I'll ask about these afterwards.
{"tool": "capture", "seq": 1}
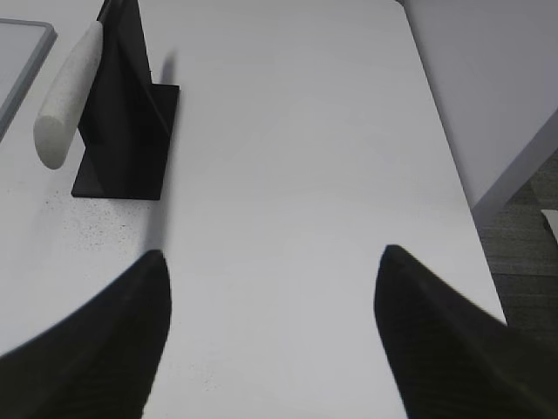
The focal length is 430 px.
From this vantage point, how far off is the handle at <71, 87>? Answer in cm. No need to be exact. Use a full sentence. The image puts the handle at <71, 87> at a depth of 27 cm.
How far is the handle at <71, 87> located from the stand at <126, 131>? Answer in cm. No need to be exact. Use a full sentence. The real-world distance between the handle at <71, 87> and the stand at <126, 131> is approximately 12 cm.
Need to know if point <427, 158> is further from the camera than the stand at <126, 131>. Yep
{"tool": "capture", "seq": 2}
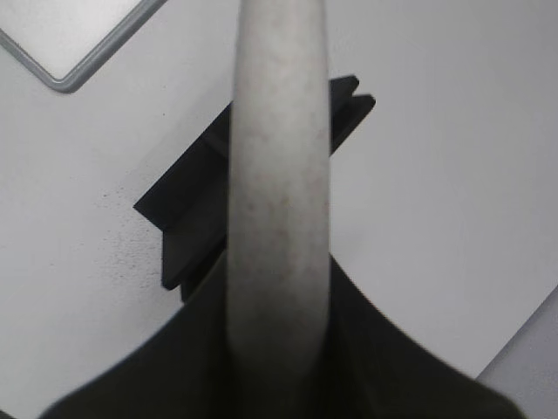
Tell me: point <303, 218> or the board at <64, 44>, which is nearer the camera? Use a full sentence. The nearer to the camera, of point <303, 218> and the board at <64, 44>, is point <303, 218>.
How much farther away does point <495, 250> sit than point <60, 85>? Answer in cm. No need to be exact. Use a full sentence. From the camera, point <495, 250> is more distant than point <60, 85> by 13 cm.
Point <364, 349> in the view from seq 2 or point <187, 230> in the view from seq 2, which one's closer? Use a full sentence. Point <187, 230> in the view from seq 2 and point <364, 349> in the view from seq 2 differ in depth, and the closer of them is point <364, 349> in the view from seq 2.
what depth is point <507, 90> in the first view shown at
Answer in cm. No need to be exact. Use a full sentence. Seen from the camera, point <507, 90> in the first view shown lies at a depth of 40 cm.
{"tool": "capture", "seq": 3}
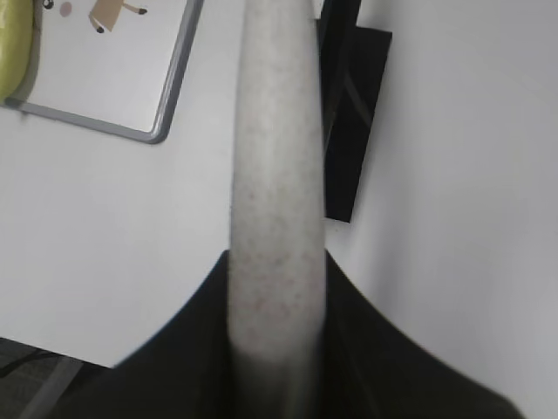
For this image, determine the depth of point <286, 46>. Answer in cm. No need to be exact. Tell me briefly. Point <286, 46> is at a depth of 9 cm.
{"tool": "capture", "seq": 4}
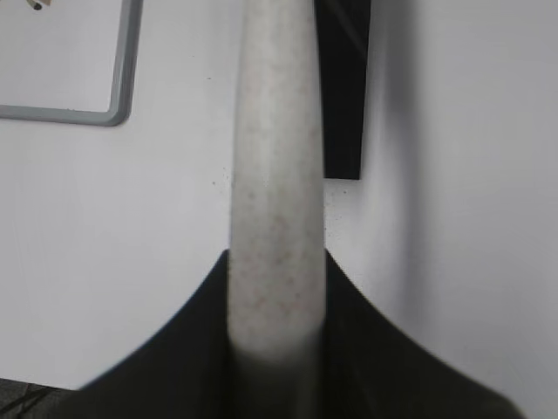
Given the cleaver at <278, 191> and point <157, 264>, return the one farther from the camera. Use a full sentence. Depth comparison of the cleaver at <278, 191> and point <157, 264>: the farther is point <157, 264>.
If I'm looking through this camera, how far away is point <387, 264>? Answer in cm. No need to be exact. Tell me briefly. Measured from the camera, point <387, 264> is 27 cm away.
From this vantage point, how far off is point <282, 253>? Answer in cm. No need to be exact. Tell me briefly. Point <282, 253> sits 8 cm from the camera.
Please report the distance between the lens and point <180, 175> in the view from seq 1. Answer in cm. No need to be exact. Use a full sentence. The image puts point <180, 175> in the view from seq 1 at a depth of 42 cm.
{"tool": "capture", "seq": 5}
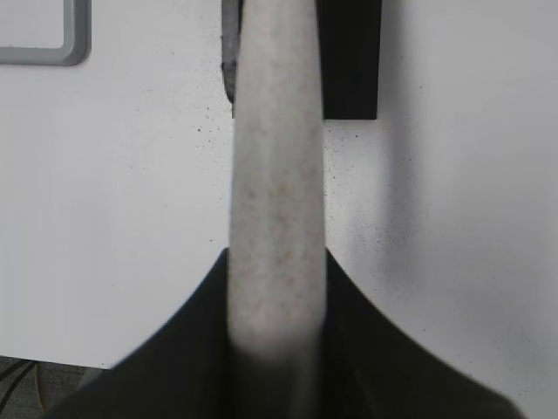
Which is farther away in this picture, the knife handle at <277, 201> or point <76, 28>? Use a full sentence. Ranking the knife handle at <277, 201> and point <76, 28> by depth, the farther comes out as point <76, 28>.
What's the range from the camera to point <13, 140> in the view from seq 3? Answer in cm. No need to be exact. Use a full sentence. The distance between the lens and point <13, 140> in the view from seq 3 is 37 cm.
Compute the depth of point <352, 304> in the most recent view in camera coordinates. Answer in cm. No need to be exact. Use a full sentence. The distance from the camera to point <352, 304> in the most recent view is 9 cm.
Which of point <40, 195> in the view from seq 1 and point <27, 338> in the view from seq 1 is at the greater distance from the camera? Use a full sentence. Of the two, point <40, 195> in the view from seq 1 and point <27, 338> in the view from seq 1, the farther is point <40, 195> in the view from seq 1.
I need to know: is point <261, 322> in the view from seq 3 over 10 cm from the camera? Nope
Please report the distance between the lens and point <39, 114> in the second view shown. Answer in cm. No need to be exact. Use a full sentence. The z-distance from the camera to point <39, 114> in the second view shown is 31 cm.
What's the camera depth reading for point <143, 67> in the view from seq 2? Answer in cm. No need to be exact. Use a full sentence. The z-distance from the camera to point <143, 67> in the view from seq 2 is 32 cm.
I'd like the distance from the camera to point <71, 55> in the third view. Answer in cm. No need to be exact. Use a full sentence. The range from the camera to point <71, 55> in the third view is 37 cm.
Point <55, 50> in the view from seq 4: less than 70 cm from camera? Yep
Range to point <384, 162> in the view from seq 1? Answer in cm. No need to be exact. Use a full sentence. From where the picture was taken, point <384, 162> in the view from seq 1 is about 45 cm away.
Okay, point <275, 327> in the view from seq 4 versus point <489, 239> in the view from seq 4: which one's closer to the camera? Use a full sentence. Of point <275, 327> in the view from seq 4 and point <489, 239> in the view from seq 4, the camera is closer to point <275, 327> in the view from seq 4.
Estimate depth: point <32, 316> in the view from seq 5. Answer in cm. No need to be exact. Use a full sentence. From where the picture was taken, point <32, 316> in the view from seq 5 is about 28 cm away.
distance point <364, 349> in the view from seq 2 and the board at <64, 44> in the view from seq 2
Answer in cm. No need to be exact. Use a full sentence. The 3D distance between point <364, 349> in the view from seq 2 and the board at <64, 44> in the view from seq 2 comes to 31 cm.
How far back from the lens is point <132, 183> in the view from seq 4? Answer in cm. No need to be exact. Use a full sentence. The distance from the camera to point <132, 183> in the view from seq 4 is 30 cm.
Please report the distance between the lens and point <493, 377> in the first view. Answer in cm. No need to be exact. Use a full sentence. Relative to the camera, point <493, 377> in the first view sits at a depth of 7 cm.
